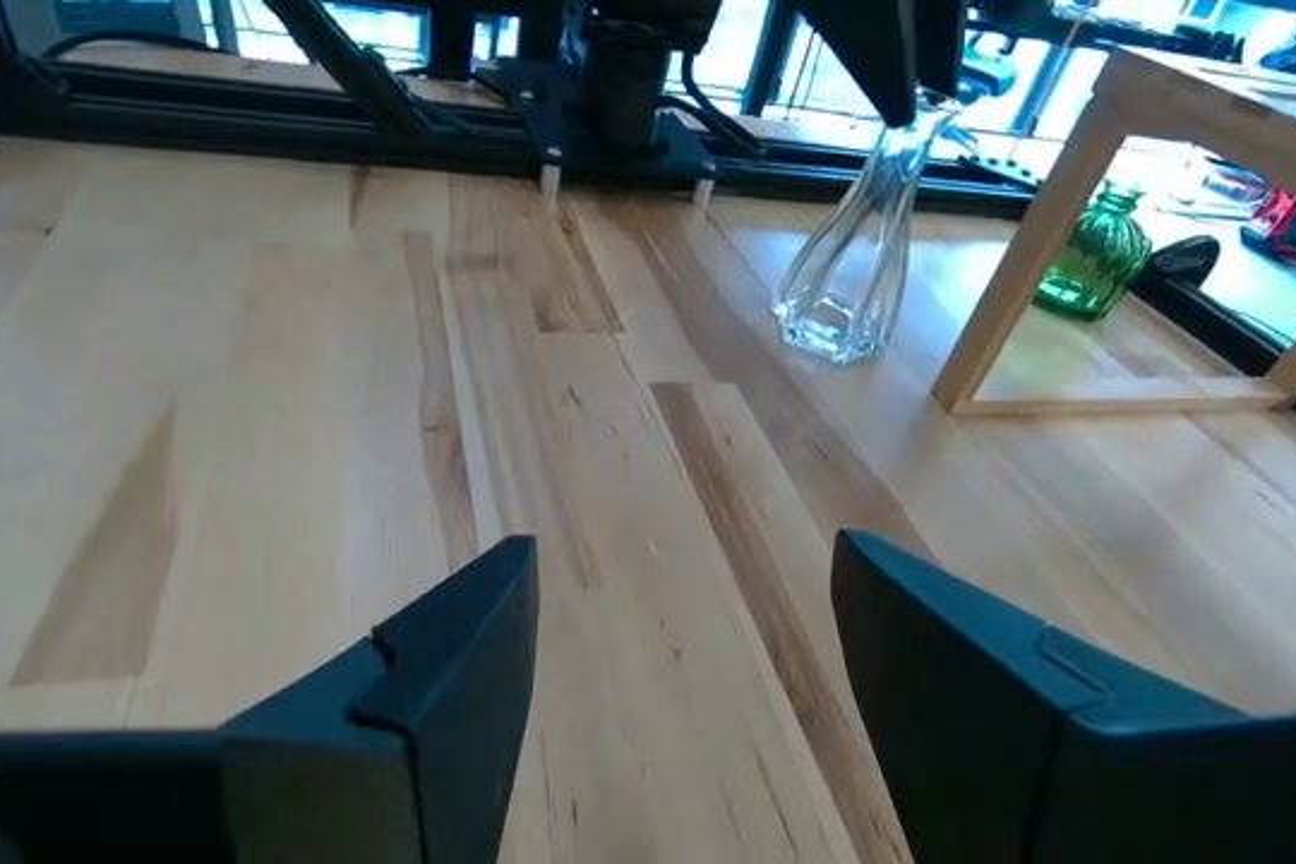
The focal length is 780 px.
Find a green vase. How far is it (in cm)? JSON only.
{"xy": [1105, 255], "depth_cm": 49.3}
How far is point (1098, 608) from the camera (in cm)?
30.0
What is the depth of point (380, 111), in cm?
46.6
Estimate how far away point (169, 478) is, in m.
0.26
